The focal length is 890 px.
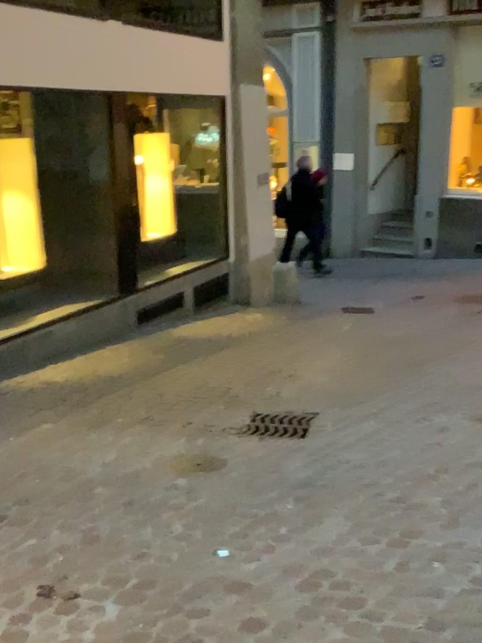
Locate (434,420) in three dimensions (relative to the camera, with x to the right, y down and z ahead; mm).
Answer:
(1076, 553, 4907)

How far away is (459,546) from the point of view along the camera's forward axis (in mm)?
3242

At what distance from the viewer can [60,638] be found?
8.97 ft

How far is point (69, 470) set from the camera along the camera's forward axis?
4257 mm

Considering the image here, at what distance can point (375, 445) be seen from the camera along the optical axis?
4.56 metres

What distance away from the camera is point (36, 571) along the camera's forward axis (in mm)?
3210

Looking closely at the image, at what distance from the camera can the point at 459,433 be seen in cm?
465

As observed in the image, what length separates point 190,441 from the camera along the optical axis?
4.72m

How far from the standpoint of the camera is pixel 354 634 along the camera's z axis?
266 centimetres

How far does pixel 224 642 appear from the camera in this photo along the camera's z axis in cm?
267
